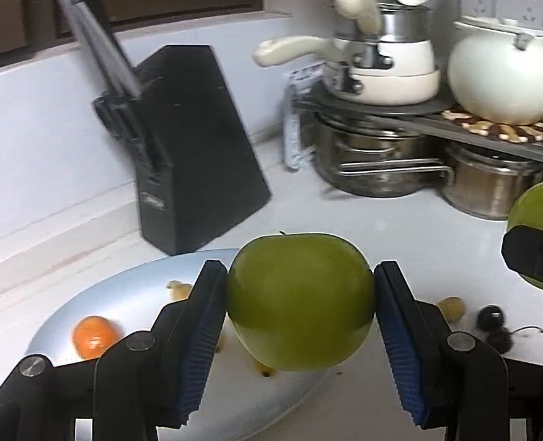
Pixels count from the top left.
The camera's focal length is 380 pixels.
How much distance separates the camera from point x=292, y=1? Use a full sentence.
From the lens, point x=292, y=1 is about 54.7 cm away.

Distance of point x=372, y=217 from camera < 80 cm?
Yes.

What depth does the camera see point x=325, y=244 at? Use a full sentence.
Seen from the camera, point x=325, y=244 lies at a depth of 10.8 cm.

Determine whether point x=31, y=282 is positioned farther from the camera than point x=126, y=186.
No.

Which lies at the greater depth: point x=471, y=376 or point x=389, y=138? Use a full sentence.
For point x=471, y=376 versus point x=389, y=138, the deeper object is point x=389, y=138.

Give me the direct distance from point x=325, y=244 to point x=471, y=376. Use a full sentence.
A straight line from point x=325, y=244 to point x=471, y=376 would be 5.6 cm long.

